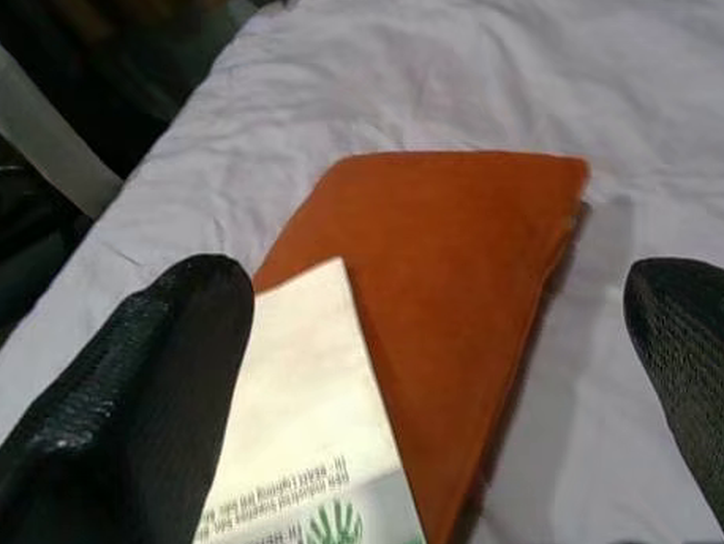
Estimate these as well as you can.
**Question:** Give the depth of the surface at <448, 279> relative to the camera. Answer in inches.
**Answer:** roughly 14.7 in

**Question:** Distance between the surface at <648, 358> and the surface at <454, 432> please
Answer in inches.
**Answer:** roughly 9.8 in

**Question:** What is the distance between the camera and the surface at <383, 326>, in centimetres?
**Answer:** roughly 36.0 cm

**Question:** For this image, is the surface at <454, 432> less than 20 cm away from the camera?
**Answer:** no

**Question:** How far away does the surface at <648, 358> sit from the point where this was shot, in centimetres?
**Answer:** roughly 9.4 cm

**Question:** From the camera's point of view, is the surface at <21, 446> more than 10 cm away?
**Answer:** no

